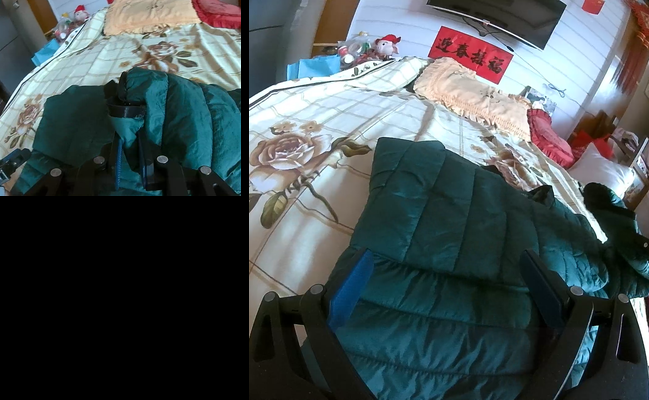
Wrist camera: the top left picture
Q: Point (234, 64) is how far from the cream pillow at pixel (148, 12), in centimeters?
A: roughly 67.4 cm
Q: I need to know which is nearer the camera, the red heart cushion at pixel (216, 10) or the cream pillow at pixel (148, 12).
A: the red heart cushion
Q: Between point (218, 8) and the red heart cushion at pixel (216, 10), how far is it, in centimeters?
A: roughly 2.8 cm
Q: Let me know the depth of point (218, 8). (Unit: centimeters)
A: roughly 55.6 cm
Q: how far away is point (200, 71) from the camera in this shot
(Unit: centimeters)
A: roughly 33.0 cm
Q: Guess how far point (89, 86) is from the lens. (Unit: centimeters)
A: roughly 38.9 cm
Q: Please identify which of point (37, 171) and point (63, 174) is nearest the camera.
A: point (63, 174)
